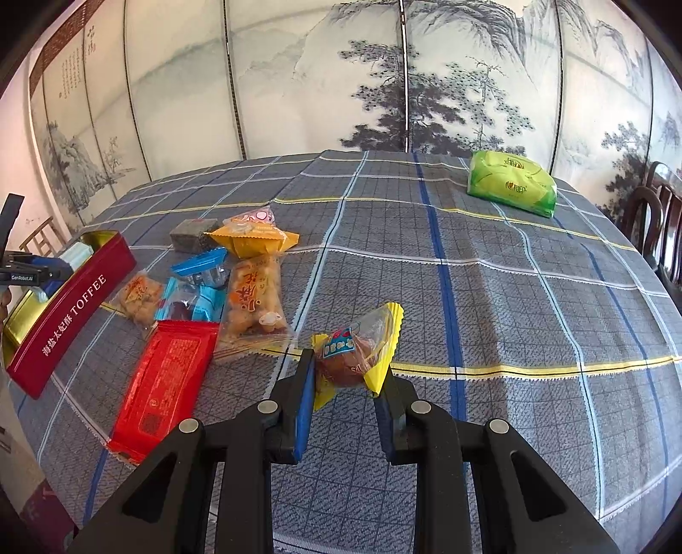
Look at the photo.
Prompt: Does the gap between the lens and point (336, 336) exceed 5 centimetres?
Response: Yes.

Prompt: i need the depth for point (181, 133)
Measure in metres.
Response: 0.671 metres.

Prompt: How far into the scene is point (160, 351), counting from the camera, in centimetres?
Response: 14.7 centimetres.

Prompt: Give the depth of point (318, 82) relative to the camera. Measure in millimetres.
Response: 536 millimetres.

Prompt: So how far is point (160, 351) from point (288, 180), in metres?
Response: 0.343 metres.

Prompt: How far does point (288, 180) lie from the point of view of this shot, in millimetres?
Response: 404 millimetres.

